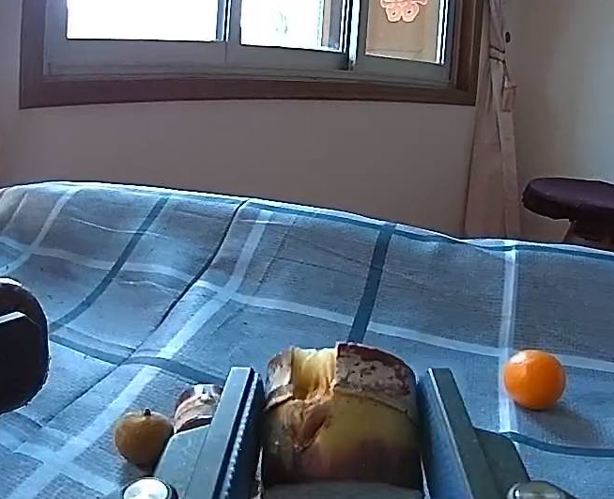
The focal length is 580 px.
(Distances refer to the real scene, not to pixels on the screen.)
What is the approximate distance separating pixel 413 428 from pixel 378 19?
2103 mm

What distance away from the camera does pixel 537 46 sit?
7.708ft

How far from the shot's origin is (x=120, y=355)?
1.164 ft

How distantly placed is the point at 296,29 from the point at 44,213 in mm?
1430

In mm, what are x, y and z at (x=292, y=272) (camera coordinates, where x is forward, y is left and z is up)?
(441, 11, -18)

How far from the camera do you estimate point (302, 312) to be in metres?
0.410

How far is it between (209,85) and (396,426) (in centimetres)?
147.1

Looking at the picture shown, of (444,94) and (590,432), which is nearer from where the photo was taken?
(590,432)

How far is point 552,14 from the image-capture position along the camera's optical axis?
7.429 feet

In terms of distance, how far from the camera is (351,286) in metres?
0.429

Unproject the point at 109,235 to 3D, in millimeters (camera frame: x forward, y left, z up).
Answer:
(488, 175, 12)

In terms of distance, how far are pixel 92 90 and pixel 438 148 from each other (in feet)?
4.711

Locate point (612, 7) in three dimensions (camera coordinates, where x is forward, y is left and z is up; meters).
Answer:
(2.057, -1.300, 1.036)

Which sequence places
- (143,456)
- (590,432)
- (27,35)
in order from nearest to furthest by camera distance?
1. (143,456)
2. (590,432)
3. (27,35)

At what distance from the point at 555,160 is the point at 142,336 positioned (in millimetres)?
2406

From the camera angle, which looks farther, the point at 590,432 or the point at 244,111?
the point at 244,111

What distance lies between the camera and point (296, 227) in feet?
1.550

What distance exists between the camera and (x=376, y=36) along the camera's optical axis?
6.605ft

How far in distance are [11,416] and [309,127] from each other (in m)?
1.558

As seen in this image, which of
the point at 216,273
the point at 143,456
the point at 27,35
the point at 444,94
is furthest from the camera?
the point at 444,94

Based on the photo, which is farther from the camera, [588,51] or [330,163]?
[588,51]

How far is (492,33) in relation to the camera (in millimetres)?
2222

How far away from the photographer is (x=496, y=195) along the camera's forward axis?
2.354 meters
